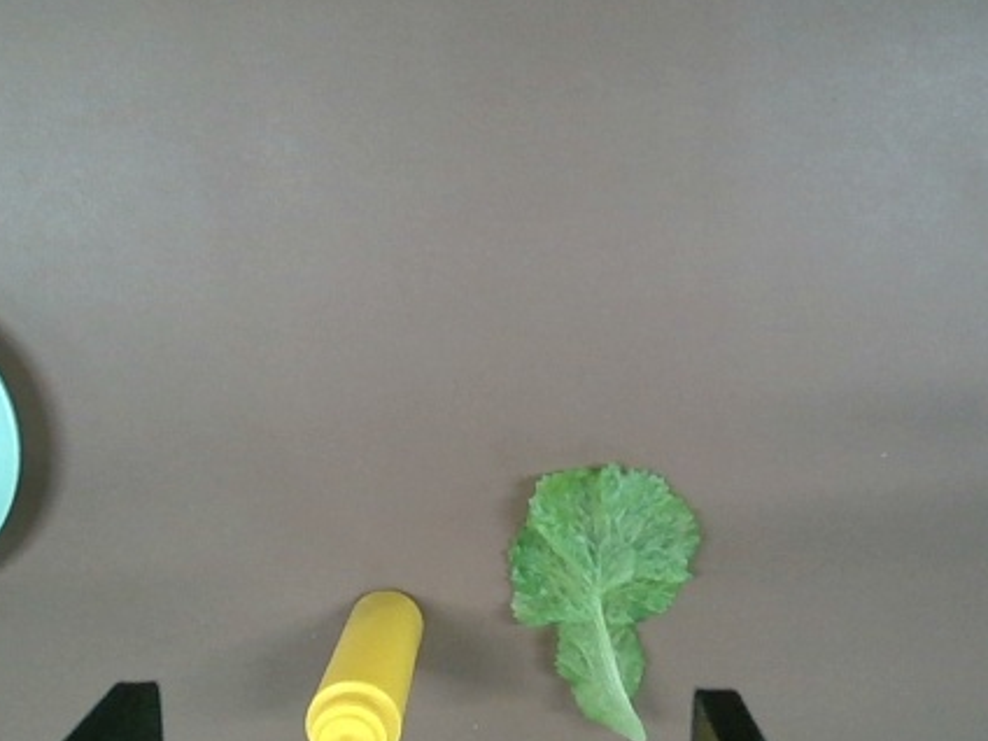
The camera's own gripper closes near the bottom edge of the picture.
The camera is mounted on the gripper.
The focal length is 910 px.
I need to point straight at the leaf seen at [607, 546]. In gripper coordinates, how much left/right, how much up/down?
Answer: The alignment correction needed for the leaf seen at [607, 546] in the gripper's own frame is 8.3 centimetres right and 8.5 centimetres down.
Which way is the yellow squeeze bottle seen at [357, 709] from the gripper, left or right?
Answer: In the photo, the yellow squeeze bottle seen at [357, 709] is found to the left of the gripper.
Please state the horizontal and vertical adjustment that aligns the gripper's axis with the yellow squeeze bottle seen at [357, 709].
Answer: To line the gripper up with the yellow squeeze bottle seen at [357, 709] in its own frame, it should move 5.3 centimetres left and 12.9 centimetres down.
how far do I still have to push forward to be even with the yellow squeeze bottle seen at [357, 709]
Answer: Along where the gripper points, the separation between its tips and the yellow squeeze bottle seen at [357, 709] is 25.6 centimetres.
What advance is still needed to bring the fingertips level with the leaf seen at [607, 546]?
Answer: Projected onto the approach axis, the distance from the fingertips to the leaf seen at [607, 546] comes to 37.9 centimetres.
